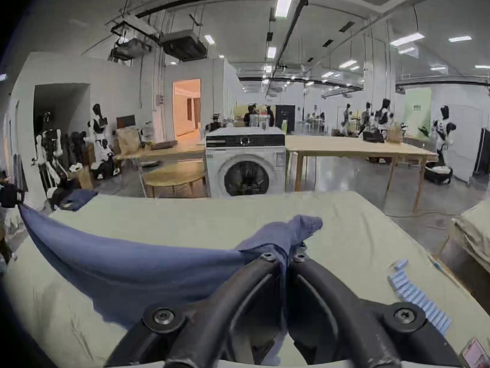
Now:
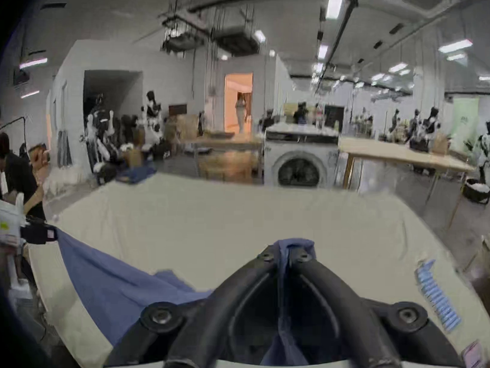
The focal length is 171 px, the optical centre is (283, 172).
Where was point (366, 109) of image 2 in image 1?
[318, 106]
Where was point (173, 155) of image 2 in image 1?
[123, 171]
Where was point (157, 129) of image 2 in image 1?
[105, 145]
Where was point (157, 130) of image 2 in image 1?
[105, 145]
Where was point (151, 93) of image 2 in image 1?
[97, 106]
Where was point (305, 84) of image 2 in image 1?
[256, 86]
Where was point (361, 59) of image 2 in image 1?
[310, 58]
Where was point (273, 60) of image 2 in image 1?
[221, 64]
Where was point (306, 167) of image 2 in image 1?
[256, 169]
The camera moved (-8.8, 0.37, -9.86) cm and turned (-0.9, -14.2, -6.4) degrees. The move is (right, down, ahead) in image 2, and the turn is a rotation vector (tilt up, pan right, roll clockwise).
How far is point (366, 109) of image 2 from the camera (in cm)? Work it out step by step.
In image 1: (318, 106)
Lens distortion: too large to triangulate
Depth ≈ 702.5 cm
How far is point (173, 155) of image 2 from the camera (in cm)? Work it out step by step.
In image 1: (123, 171)
Lens distortion: too large to triangulate
Depth ≈ 355.9 cm
